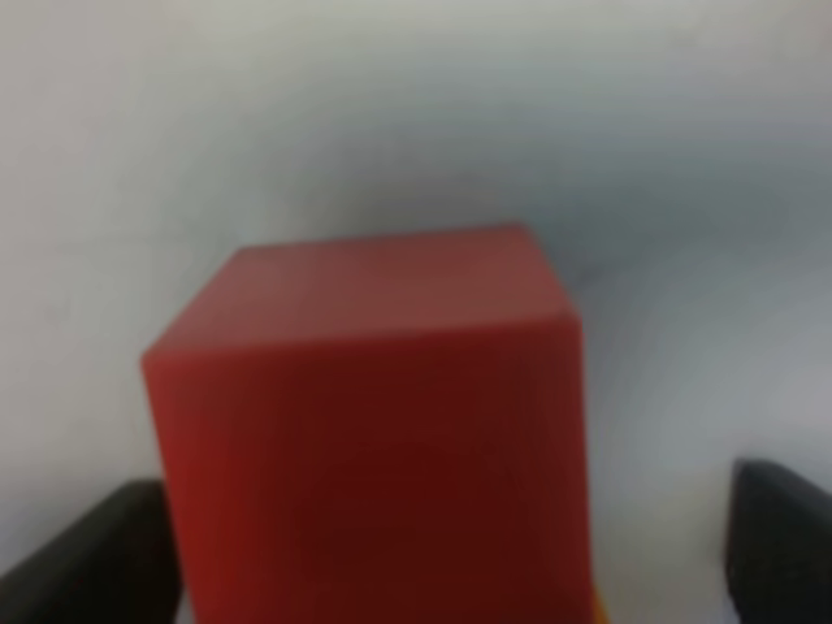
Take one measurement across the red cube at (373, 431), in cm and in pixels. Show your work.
Actual size: about 4.0 cm
Edge pixels: (159, 440), (584, 423)
Size in the image = sqrt((584 - 159)^2 + (440 - 423)^2) = 425 px
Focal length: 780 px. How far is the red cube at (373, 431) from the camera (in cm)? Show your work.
Distance from the camera = focal length * actual size / size in the image = 780 * 4.0 / 425 = 7.3 cm
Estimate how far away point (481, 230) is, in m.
0.106
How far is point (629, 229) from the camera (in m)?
0.109
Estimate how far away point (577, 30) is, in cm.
10.0
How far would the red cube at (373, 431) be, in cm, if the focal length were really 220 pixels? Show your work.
Distance from the camera = focal length * actual size / size in the image = 220 * 4.0 / 425 = 2.1 cm
